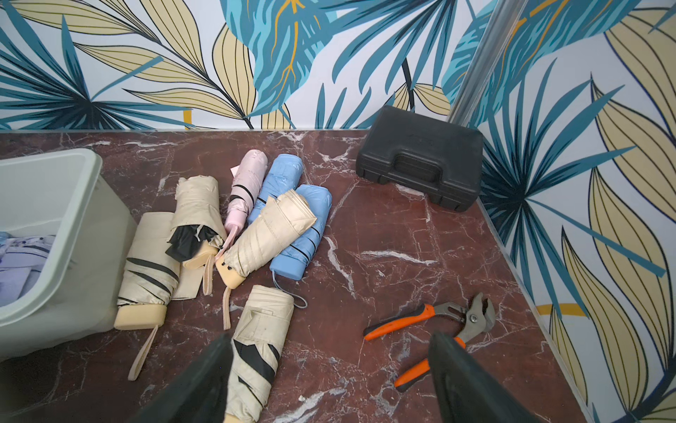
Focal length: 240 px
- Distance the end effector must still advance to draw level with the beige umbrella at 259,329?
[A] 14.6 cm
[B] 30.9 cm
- [A]
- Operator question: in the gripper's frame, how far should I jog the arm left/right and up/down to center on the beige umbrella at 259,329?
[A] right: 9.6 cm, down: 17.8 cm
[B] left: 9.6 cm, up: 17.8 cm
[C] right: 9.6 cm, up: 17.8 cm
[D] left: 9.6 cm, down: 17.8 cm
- [D]
